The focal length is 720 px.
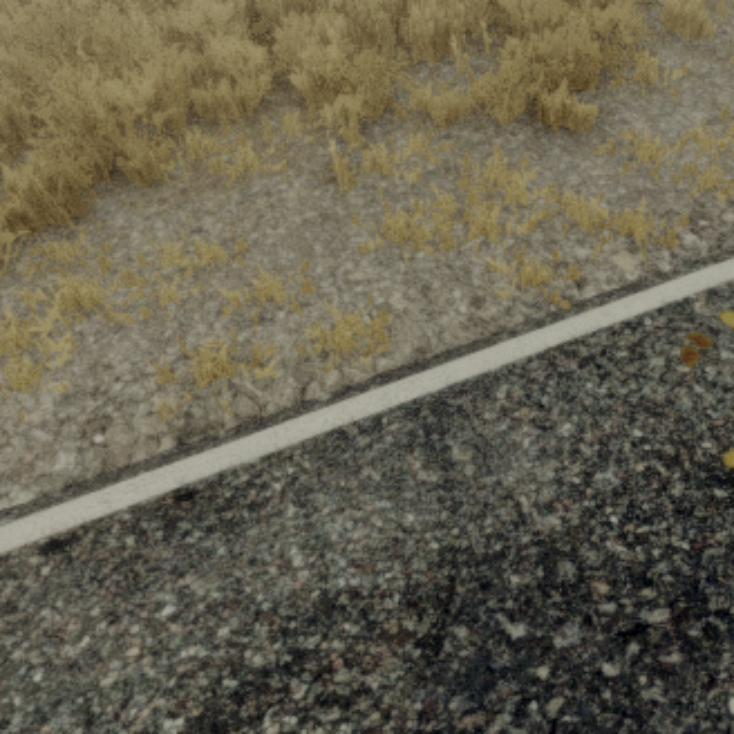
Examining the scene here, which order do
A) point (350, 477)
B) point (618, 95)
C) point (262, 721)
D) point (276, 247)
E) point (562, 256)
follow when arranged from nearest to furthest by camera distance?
point (262, 721) → point (350, 477) → point (562, 256) → point (276, 247) → point (618, 95)

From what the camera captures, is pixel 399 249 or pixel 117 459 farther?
pixel 399 249

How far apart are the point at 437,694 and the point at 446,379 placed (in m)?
1.69

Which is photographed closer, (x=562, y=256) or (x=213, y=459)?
(x=213, y=459)

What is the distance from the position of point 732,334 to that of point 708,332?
0.14 meters

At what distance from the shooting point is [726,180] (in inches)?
192

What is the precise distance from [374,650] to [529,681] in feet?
2.13

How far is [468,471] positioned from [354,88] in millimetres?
3824

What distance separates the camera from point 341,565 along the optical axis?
10.6 ft

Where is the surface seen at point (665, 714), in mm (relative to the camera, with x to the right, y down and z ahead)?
(1163, 1361, 2550)

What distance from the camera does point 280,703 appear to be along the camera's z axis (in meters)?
2.85

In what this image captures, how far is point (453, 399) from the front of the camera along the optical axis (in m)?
3.80

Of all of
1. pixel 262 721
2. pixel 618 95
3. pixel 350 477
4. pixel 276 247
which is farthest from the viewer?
pixel 618 95

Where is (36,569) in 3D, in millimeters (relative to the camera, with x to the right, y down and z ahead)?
(-1444, 925, 3472)

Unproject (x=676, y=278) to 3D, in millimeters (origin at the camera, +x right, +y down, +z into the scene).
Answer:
(1923, -547, 4214)

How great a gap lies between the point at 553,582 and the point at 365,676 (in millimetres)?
884

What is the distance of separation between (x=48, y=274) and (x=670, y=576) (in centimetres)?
422

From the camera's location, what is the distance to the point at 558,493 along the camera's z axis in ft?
10.8

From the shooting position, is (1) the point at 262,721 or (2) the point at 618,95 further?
(2) the point at 618,95

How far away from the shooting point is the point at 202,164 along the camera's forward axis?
570 cm

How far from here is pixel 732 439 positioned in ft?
11.0

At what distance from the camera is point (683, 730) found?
250cm

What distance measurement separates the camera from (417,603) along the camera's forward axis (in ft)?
9.98
